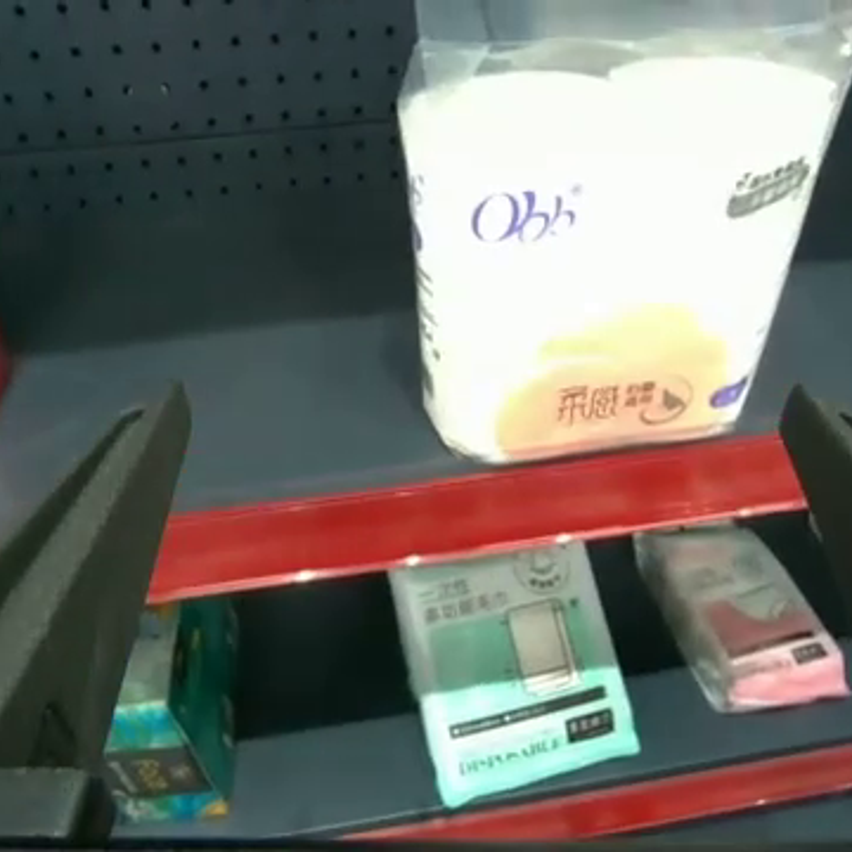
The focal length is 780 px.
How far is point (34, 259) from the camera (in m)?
0.493
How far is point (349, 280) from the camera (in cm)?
47.1
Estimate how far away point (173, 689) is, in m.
0.505
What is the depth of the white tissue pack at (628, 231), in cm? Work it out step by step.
Real size ≈ 15.5 cm
Edge pixels: (412, 231), (801, 231)
Size in the image = 801 − 412 = 389 px
Depth = focal length × real size / size in the image = 780 × 15.5 / 389 = 31.1 cm
